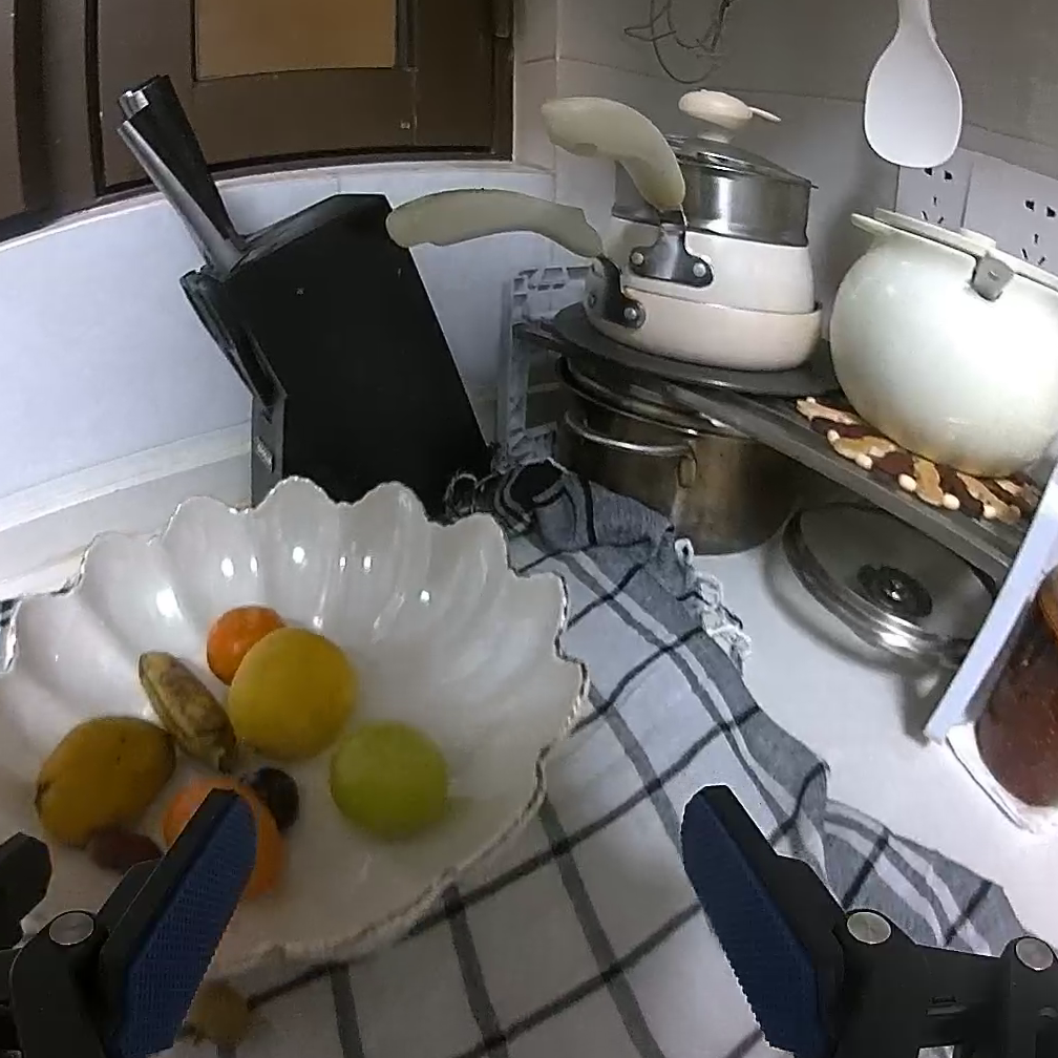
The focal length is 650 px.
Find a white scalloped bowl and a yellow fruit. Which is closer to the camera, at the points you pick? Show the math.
White scalloped bowl: pixel (449, 641), depth ~ 33.5 cm
Yellow fruit: pixel (292, 690), depth ~ 27.0 cm
Compare the depths: 27.0 < 33.5
Answer: yellow fruit
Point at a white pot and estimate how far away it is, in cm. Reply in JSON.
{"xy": [951, 348], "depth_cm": 24.1}
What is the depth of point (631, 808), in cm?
27.9
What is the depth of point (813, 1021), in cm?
5.7
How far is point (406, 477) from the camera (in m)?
0.428
